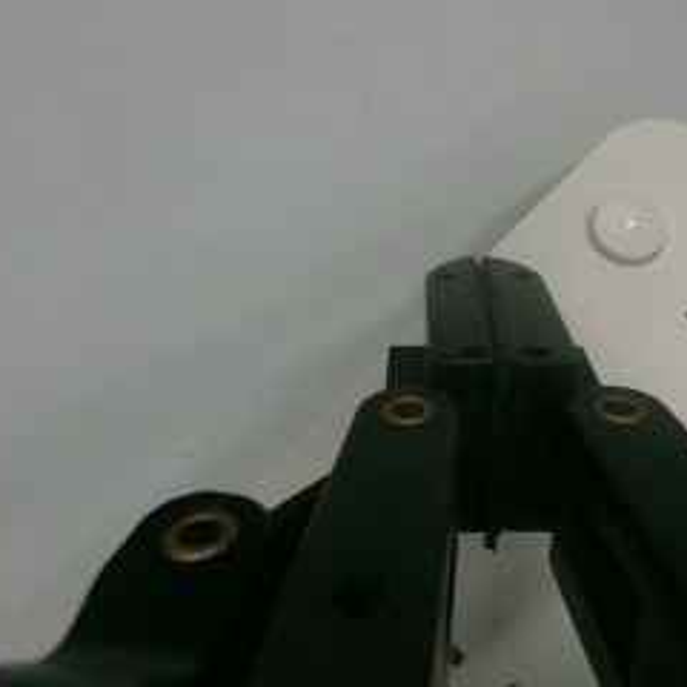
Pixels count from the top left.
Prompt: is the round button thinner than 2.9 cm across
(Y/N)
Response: Y

